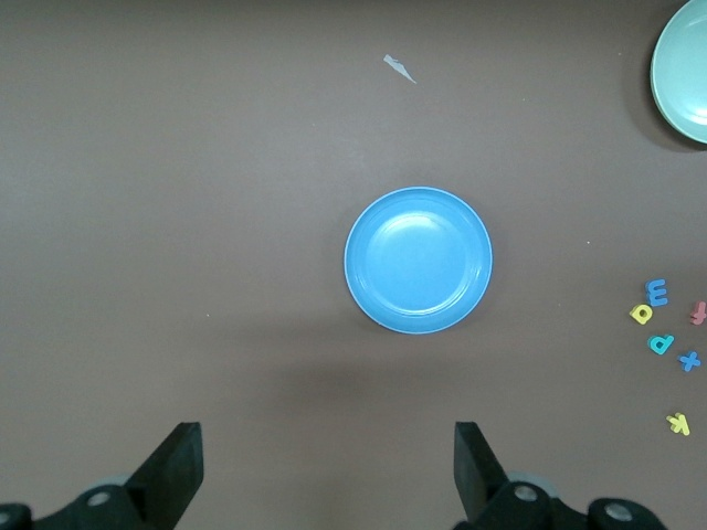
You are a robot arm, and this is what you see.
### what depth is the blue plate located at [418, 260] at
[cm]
Approximately 58.6 cm

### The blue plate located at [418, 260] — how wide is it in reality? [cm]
Approximately 19.6 cm

